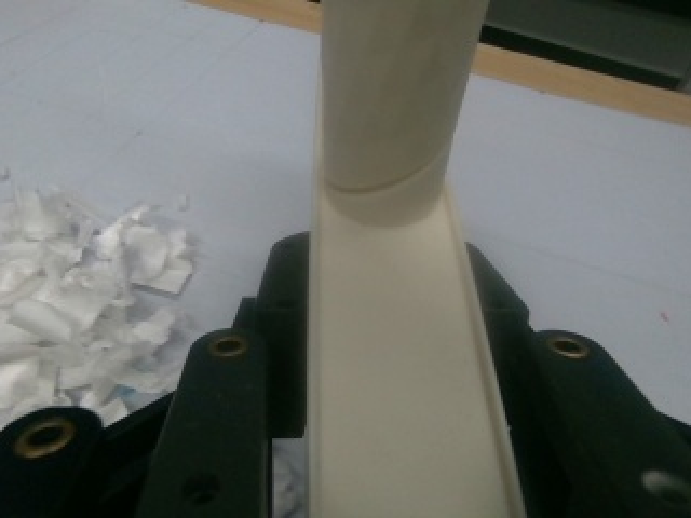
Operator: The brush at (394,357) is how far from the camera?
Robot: 7.5 cm
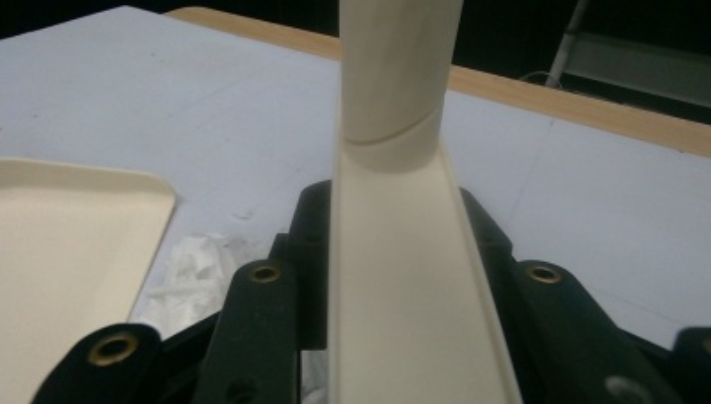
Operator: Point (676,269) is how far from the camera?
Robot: 18.2 cm
